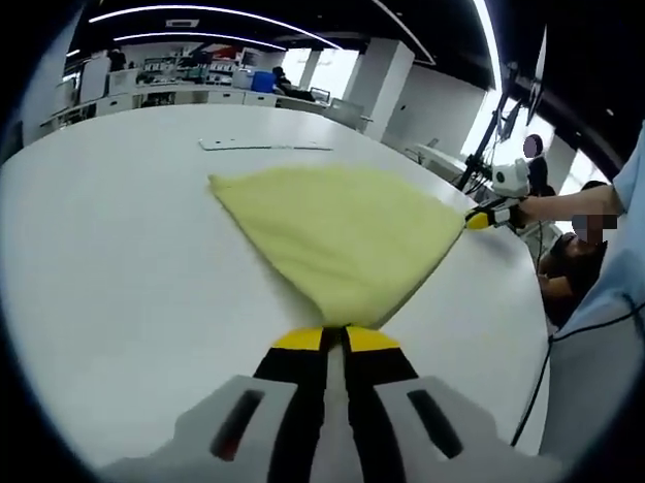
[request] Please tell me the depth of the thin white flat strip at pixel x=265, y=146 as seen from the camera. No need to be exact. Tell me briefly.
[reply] Around 36 centimetres.
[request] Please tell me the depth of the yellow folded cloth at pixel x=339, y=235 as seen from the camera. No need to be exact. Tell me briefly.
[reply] Around 21 centimetres.
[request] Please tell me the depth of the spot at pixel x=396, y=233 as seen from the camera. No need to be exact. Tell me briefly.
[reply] Around 24 centimetres.
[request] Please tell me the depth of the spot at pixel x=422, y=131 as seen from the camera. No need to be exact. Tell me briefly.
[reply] Around 401 centimetres.
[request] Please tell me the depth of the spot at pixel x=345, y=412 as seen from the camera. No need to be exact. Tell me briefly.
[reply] Around 9 centimetres.
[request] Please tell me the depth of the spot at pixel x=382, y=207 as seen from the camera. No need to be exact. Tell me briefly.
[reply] Around 28 centimetres.
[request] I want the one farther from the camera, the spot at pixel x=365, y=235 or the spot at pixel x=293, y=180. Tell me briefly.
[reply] The spot at pixel x=293, y=180, by depth.
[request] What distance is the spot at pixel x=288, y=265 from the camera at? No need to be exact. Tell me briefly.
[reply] Estimated at 15 centimetres.
